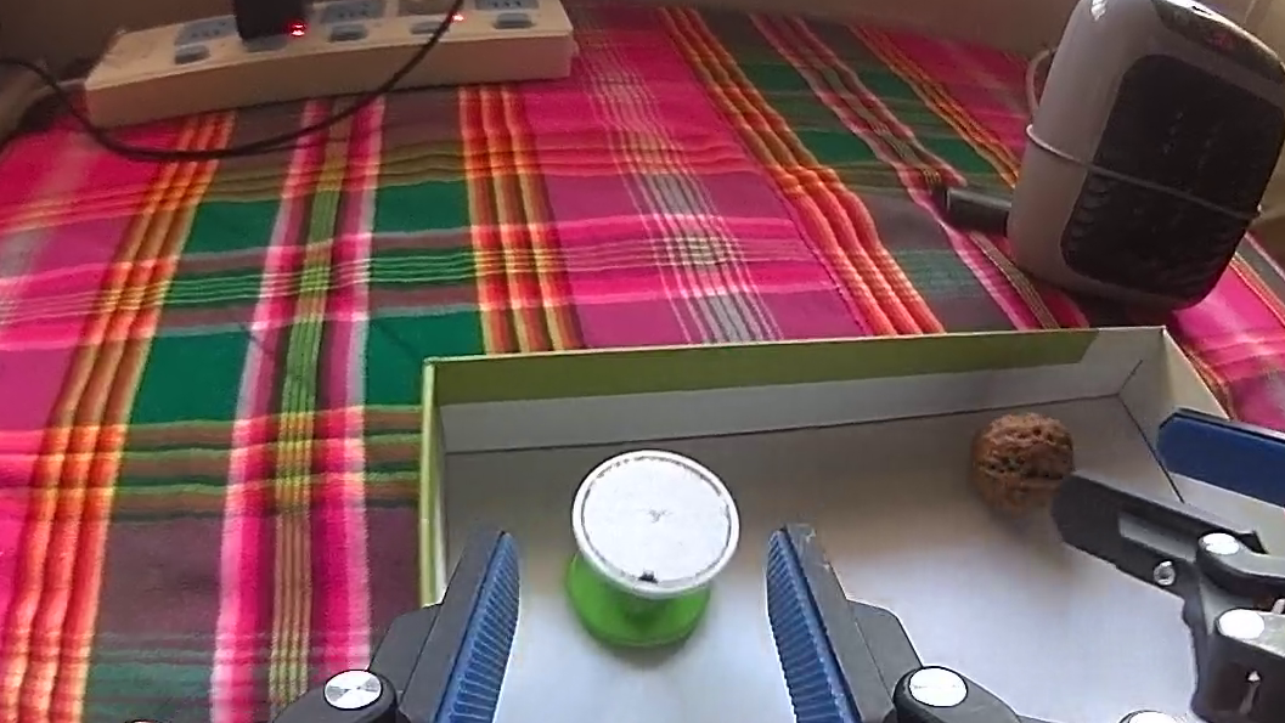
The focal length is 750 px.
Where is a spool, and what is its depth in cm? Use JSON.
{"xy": [652, 517], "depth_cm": 15.0}
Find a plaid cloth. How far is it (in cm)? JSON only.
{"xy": [158, 379], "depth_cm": 19.6}
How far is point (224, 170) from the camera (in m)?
0.277
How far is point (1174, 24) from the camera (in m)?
0.199
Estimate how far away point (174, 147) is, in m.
0.288
